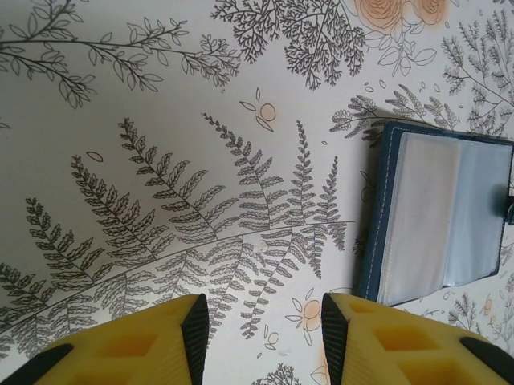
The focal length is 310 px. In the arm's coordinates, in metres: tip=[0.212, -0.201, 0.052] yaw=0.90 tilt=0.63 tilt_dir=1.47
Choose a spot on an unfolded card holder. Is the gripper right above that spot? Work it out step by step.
Unfolded card holder: at (442, 216)
Going straight down, the gripper lands at: (213, 266)
Gap right in the image ~ 0.144 m
Gap up in the image ~ 0.006 m
Image right, in the arm's axes = (cos(yaw), sin(yaw)) = (cos(0.90), sin(0.90)) = (0.622, 0.783)
Image up, in the arm's axes = (-sin(yaw), cos(yaw)) = (-0.783, 0.622)
Move = gap right * image right + gap up * image up = 0.144 * (0.622, 0.783) + 0.006 * (-0.783, 0.622) = (0.085, 0.116) m
Target = tip + move = (0.212, -0.201) + (0.085, 0.116) = (0.297, -0.085) m
Distance to move = sqrt(0.085**2 + 0.116**2) = 0.144 m
Lined up (within 0.02 m)? 0.144 >= 0.02, so no
